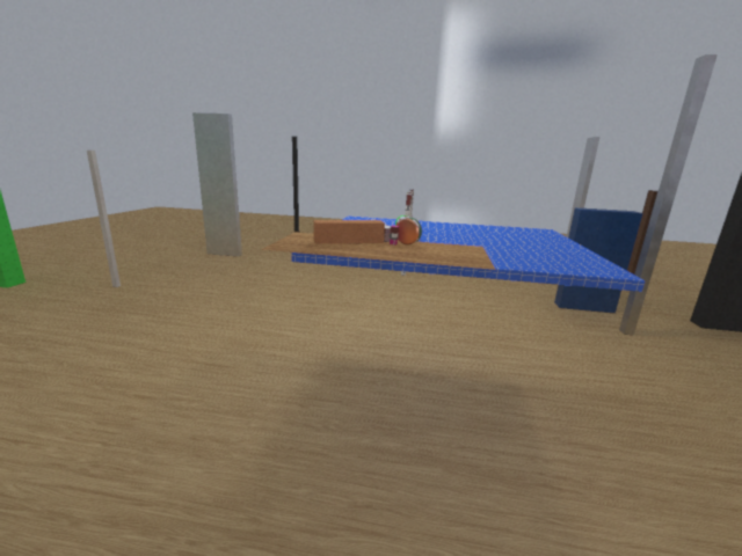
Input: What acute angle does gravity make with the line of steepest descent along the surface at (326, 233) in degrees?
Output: 0°
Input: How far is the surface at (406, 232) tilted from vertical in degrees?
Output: 0°
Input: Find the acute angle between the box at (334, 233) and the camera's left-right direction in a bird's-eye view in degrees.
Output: 13°
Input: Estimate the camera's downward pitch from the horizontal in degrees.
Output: 18°
